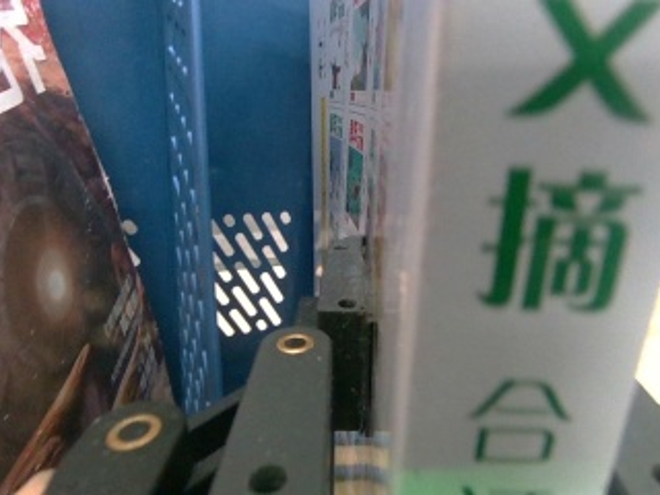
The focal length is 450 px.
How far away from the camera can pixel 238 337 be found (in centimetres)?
28.3

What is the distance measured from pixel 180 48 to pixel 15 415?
11.6 cm

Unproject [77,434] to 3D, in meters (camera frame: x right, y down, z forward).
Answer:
(-0.080, 0.059, 0.146)

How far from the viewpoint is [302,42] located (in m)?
0.22

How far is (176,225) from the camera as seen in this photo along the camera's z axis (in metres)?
0.21

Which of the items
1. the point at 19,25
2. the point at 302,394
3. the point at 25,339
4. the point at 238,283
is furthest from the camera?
the point at 238,283

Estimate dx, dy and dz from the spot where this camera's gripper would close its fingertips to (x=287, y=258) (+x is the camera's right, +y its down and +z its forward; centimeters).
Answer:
(-4.3, 0.0, 16.2)

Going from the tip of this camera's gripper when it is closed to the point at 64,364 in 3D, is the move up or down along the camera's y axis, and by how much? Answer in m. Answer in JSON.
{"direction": "down", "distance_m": 0.029}

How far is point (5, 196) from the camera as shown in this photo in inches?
4.76

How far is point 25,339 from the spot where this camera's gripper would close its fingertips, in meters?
0.10

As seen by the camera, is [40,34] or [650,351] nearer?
[40,34]

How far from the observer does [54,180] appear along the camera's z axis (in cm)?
15.0

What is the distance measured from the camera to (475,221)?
0.04 meters

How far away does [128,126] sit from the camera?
0.20 meters

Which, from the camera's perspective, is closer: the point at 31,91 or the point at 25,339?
the point at 25,339

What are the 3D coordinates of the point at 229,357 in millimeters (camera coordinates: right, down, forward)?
(-62, 69, 286)

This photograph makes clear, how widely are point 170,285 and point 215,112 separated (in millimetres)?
96

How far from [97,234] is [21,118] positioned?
0.170 ft

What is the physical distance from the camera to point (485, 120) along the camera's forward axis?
0.122 feet

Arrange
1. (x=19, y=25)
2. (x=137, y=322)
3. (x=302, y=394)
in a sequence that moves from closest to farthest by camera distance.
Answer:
1. (x=302, y=394)
2. (x=19, y=25)
3. (x=137, y=322)

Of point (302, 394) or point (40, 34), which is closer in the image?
point (302, 394)

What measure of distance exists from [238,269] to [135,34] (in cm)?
12.9

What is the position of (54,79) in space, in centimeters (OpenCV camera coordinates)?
(-9.7, -6.0, 16.3)

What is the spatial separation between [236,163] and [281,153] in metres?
0.02

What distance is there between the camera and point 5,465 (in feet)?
0.37

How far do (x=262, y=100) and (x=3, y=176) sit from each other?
0.415 feet

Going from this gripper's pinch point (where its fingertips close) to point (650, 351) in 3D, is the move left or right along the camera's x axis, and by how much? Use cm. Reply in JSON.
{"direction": "right", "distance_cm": 29.7}
